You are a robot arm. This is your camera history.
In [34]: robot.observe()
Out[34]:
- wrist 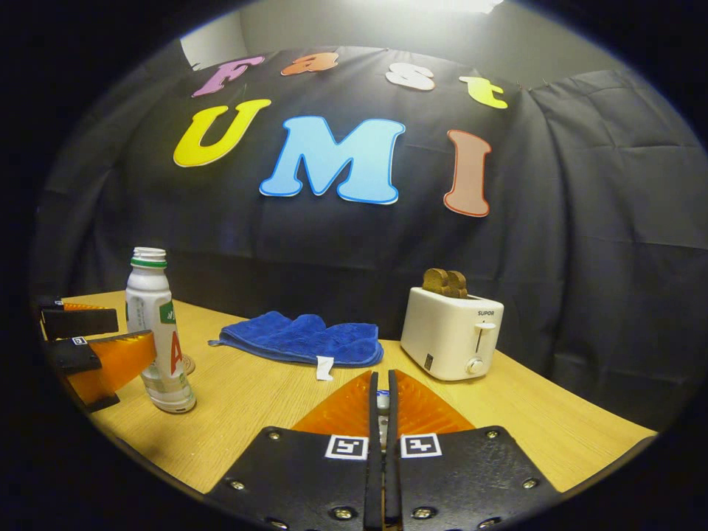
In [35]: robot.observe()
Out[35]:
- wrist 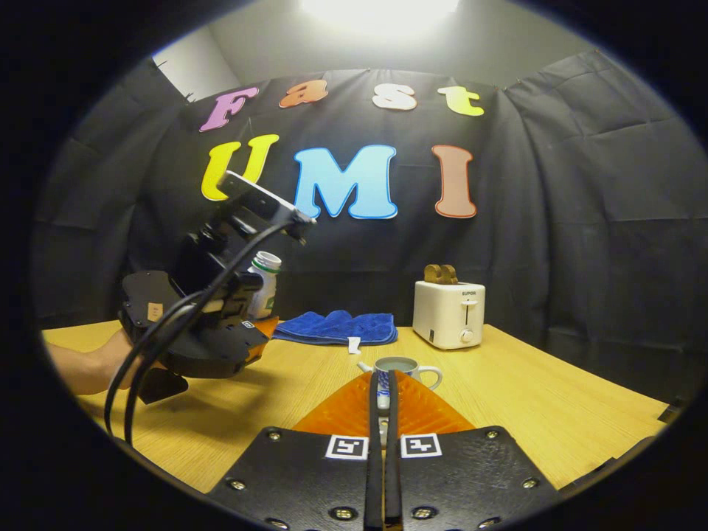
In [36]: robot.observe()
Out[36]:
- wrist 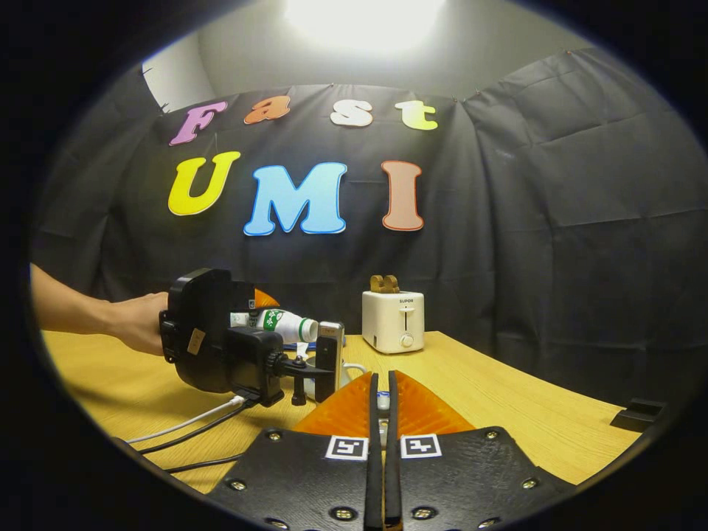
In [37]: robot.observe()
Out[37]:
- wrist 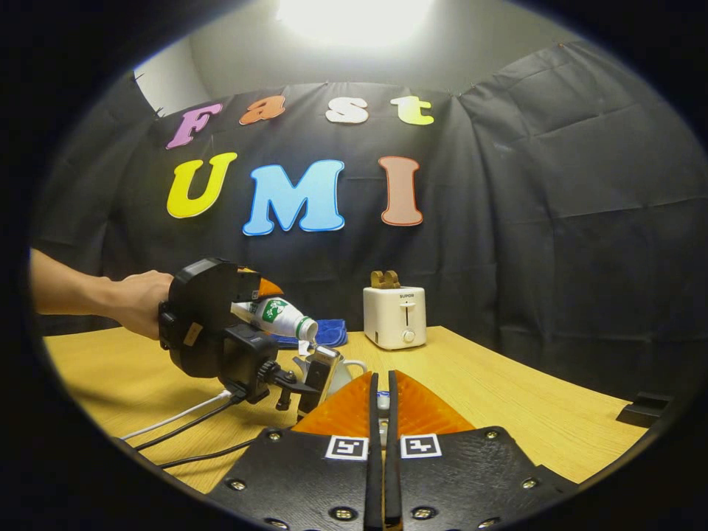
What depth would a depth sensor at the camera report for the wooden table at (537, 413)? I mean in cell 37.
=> 159 mm from the camera.
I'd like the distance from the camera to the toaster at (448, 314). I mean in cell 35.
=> It's about 475 mm away.
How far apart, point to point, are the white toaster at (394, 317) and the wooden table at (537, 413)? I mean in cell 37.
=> About 398 mm.
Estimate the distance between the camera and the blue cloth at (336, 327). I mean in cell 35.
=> It's 551 mm away.
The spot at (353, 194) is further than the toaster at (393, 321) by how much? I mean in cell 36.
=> Roughly 286 mm.
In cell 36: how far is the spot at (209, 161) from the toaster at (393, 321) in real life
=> Estimated: 1019 mm.
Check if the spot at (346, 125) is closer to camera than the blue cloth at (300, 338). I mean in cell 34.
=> No
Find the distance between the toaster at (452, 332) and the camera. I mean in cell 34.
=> Approximately 343 mm.
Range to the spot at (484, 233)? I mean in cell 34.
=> Around 599 mm.
